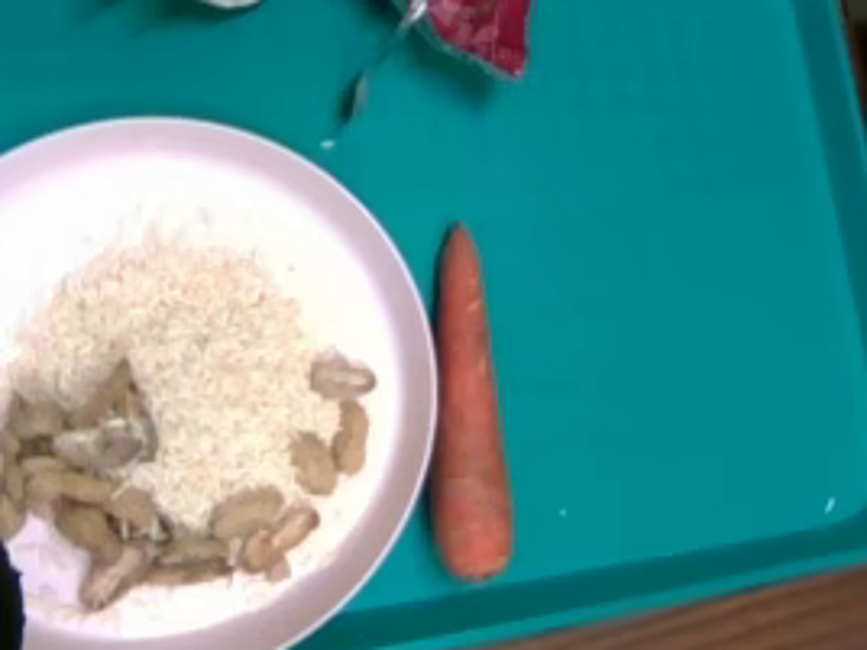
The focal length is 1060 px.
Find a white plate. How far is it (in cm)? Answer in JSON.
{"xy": [24, 221], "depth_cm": 35.1}
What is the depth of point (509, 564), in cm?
39.4
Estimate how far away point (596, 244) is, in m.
0.442
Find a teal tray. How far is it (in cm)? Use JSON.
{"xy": [651, 176], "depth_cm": 46.1}
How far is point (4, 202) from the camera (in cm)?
34.6
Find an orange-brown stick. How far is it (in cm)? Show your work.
Pixel: (470, 483)
Opposite edges: (452, 231), (477, 579)
Span in the image = √((477 − 452)² + (579 − 231)²) = 349 px
Real span ≈ 12.8 cm
Distance from the camera = focal length × real span ÷ span in the image = 1060 × 12.8 ÷ 349 = 38.9 cm
